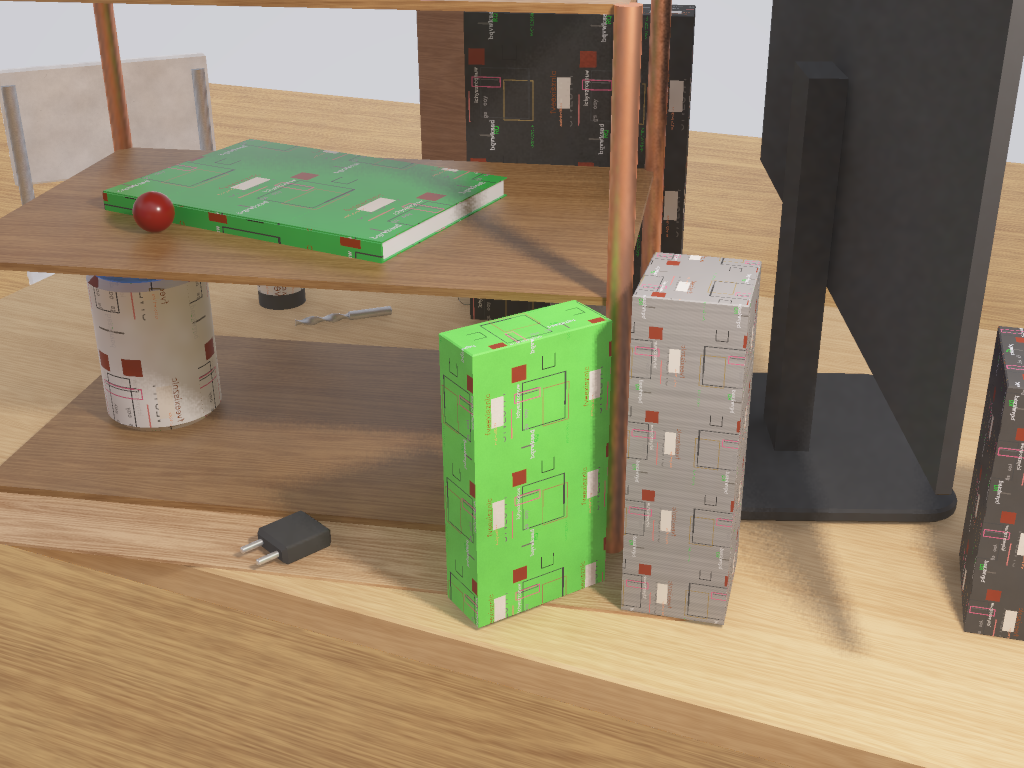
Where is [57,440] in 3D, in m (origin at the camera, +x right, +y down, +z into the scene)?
(-0.343, 0.043, 0.957)

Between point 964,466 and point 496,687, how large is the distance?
132.0 cm

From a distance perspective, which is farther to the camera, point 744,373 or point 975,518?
point 975,518

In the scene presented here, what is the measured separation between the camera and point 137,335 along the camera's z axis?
92.9cm

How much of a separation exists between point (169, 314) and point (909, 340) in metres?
0.53

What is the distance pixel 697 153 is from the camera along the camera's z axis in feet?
16.77

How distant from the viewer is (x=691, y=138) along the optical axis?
5.33 m

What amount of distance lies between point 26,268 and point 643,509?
42.4cm

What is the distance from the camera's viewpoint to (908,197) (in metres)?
0.67

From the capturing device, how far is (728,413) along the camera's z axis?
2.269 feet

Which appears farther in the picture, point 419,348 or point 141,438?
point 419,348

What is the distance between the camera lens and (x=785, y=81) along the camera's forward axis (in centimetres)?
104.0

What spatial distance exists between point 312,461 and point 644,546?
291 millimetres

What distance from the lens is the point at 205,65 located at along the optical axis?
2.69 m

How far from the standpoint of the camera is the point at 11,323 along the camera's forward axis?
1.18m

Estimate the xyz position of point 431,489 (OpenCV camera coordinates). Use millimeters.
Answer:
(-56, 74, 887)

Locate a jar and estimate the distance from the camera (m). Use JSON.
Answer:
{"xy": [155, 350], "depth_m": 0.935}

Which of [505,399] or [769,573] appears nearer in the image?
[505,399]
